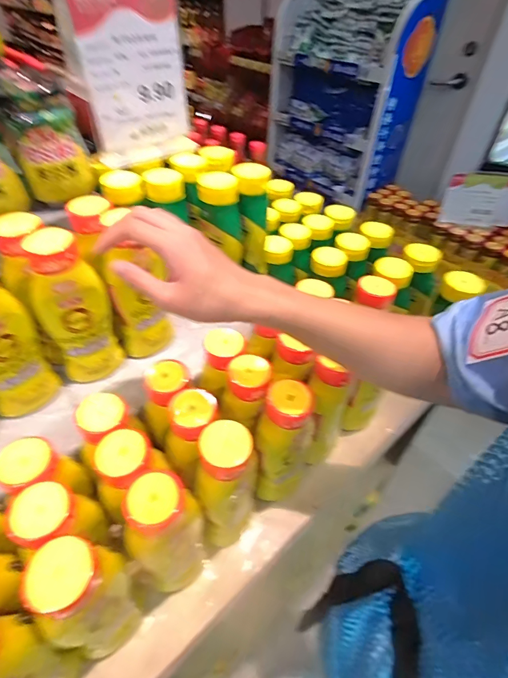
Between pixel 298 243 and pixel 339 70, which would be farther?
pixel 339 70

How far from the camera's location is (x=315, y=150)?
72.98 inches

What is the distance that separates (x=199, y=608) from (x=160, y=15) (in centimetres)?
77.2

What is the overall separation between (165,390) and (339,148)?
67.60 inches

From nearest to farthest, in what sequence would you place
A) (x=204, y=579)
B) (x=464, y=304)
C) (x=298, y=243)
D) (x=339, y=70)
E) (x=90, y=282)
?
(x=464, y=304) → (x=90, y=282) → (x=204, y=579) → (x=298, y=243) → (x=339, y=70)

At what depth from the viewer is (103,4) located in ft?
1.301

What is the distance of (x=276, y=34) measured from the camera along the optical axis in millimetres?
1604

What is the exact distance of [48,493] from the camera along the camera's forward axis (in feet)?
1.170

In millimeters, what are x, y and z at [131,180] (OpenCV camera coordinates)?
(-175, -228, 500)

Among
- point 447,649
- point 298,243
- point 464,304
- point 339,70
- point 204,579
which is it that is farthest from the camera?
point 339,70

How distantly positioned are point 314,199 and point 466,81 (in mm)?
1230

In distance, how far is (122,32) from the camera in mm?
430

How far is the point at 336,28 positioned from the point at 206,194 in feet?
4.968

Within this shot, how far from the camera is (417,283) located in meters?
0.648

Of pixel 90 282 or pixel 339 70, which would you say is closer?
pixel 90 282

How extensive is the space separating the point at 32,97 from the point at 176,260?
11.23 inches

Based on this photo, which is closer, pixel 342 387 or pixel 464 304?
pixel 464 304

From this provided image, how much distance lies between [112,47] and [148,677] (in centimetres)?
75.9

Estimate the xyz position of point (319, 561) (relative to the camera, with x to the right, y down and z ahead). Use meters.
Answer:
(0.182, 0.622, 1.143)

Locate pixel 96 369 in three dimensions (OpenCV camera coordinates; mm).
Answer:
(-218, 39, 508)

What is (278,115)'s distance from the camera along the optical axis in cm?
175.7

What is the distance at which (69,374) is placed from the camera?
0.516 m

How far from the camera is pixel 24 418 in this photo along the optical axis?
486mm
